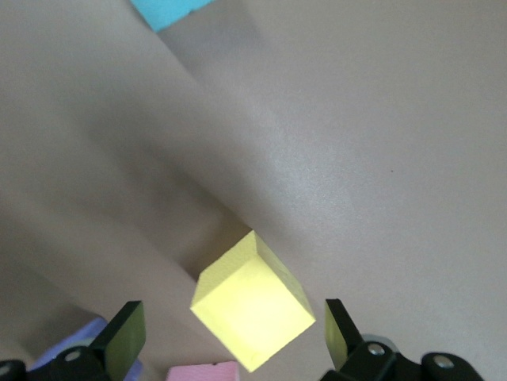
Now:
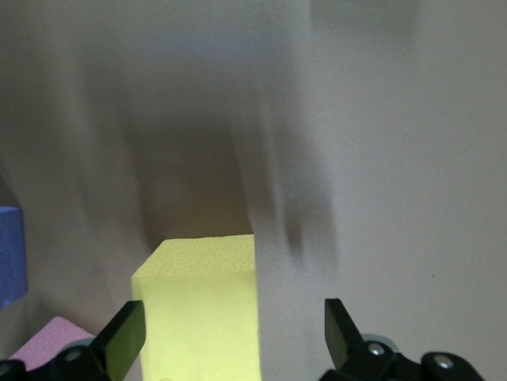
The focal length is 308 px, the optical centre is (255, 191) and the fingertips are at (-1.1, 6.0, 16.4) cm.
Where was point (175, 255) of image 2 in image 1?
[210, 277]
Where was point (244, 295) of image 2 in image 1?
[262, 273]
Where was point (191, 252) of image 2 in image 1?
[218, 268]
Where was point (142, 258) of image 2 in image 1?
[192, 290]
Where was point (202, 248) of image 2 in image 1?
[224, 261]
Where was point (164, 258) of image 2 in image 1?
[204, 284]
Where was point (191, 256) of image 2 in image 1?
[219, 271]
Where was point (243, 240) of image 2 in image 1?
[247, 238]
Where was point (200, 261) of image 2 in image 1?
[225, 271]
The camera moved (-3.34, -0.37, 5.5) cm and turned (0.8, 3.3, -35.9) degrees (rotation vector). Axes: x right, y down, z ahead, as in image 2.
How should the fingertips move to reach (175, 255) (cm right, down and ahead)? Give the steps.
In image 1: (210, 277)
Lens distortion: small
With the camera's turn undone = (210, 277) rotated by (-0.8, -3.3, 35.9) degrees = (148, 234)
Parallax in x = 148 − 175 = -27 px
Pixels from centre = 148 − 255 = -107 px
Depth = (focal length × move right − pixels from centre × move ahead) ÷ parallax = (308 × (-3.34) − (-107) × 5.5) ÷ (-27) = (-1028.72 − (-588.5)) ÷ (-27) = -440.22 ÷ (-27) = 16.3 cm
Right of the camera = (x − centre x) × depth ÷ focal length = (175 − 255) × 16.3 ÷ 308 = -4.2 cm
Down from the camera = (y − centre y) × depth ÷ focal length = (255 − 191) × 16.3 ÷ 308 = 3.4 cm
From the fingertips = (right, down, depth) − fingertips = (-4.2, 3.4, 16.3) − (-1.1, 6.0, 16.4) = (-3.1, -2.6, -0.1) cm
Between the fingers? no
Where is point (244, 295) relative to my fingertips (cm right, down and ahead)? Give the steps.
In image 1: (262, 273)
Lens distortion: small
With the camera's turn undone = (262, 273) rotated by (-0.8, -3.3, 35.9) degrees = (194, 261)
Parallax in x = 194 − 244 = -50 px
Pixels from centre = 194 − 255 = -61 px
Depth = (focal length × move right − pixels from centre × move ahead) ÷ parallax = (308 × (-3.34) − (-61) × 5.5) ÷ (-50) = (-1028.72 − (-335.5)) ÷ (-50) = -693.22 ÷ (-50) = 13.9 cm
Right of the camera = (x − centre x) × depth ÷ focal length = (244 − 255) × 13.9 ÷ 308 = -0.5 cm
Down from the camera = (y − centre y) × depth ÷ focal length = (295 − 191) × 13.9 ÷ 308 = 4.7 cm
From the fingertips = (right, down, depth) − fingertips = (-0.5, 4.7, 13.9) − (-1.1, 6.0, 16.4) = (0.6, -1.3, -2.5) cm
Between the fingers? maybe
